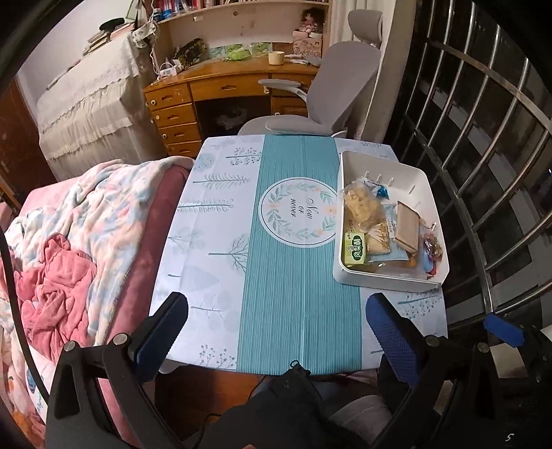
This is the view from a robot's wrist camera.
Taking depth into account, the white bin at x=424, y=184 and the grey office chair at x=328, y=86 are sixty-four centimetres apart.
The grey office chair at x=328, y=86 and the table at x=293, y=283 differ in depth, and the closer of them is the table.
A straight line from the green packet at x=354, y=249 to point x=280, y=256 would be sixteen centimetres long.
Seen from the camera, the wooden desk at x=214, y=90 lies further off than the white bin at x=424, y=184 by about fifty-nine centimetres.
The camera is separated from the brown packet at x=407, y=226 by thirty-six centimetres.
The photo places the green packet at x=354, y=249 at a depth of thirty-five centimetres.
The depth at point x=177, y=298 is ten centimetres.
